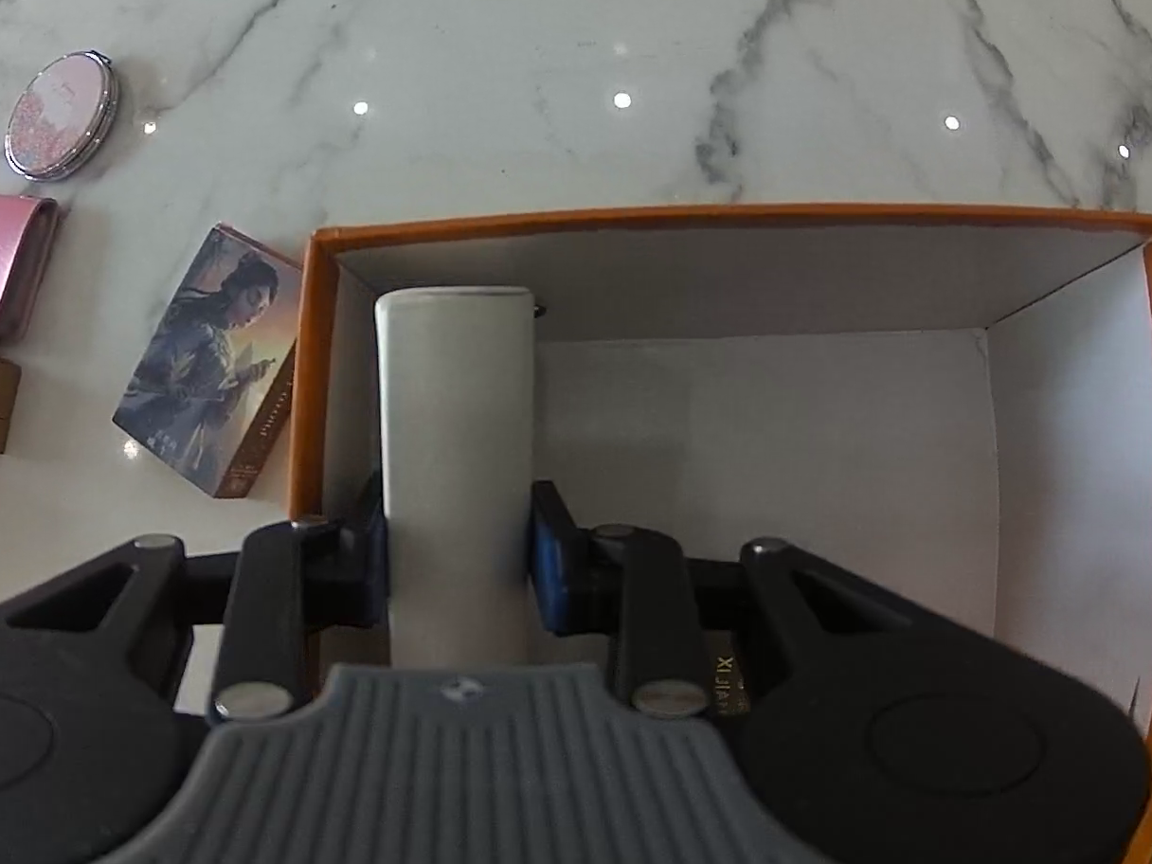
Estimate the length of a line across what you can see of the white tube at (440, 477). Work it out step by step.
Real span ≈ 2.5 cm
Endpoints: (384, 479), (532, 475)
Apparent span = sqrt((532 - 384)^2 + (479 - 475)^2) = 148 px
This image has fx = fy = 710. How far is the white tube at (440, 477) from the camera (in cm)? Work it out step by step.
Distance = focal length * real span / apparent span = 710 * 2.5 / 148 = 12.0 cm
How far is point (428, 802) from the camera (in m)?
0.045
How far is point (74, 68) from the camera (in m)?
0.290
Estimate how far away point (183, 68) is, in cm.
28.1
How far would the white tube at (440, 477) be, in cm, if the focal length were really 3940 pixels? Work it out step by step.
Distance = focal length * real span / apparent span = 3940 * 2.5 / 148 = 66.6 cm
